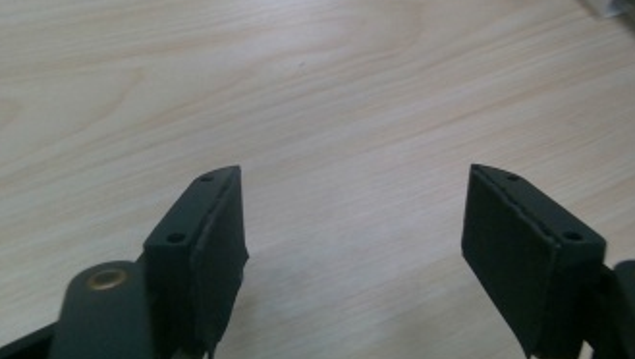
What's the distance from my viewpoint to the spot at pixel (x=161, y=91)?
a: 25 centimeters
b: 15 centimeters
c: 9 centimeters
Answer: b
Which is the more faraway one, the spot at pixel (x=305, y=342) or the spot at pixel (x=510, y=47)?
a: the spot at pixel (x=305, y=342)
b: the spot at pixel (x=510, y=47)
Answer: b
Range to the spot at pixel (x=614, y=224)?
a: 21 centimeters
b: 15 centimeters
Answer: b
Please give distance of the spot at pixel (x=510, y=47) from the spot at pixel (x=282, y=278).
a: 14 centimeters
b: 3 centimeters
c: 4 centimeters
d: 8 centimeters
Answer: a
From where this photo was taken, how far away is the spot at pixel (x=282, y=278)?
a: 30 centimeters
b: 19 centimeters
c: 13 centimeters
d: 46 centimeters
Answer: c
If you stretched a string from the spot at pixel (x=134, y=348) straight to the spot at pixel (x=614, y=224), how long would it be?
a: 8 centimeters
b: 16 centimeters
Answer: b
